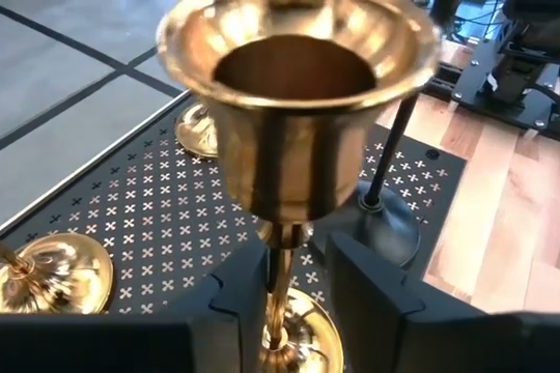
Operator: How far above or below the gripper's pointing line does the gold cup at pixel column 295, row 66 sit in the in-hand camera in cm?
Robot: 5.6 up
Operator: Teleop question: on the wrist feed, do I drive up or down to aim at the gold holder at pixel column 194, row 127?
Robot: up
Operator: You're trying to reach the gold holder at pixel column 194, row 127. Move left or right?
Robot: left
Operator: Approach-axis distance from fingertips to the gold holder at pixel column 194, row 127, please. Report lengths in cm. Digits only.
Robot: 15.3
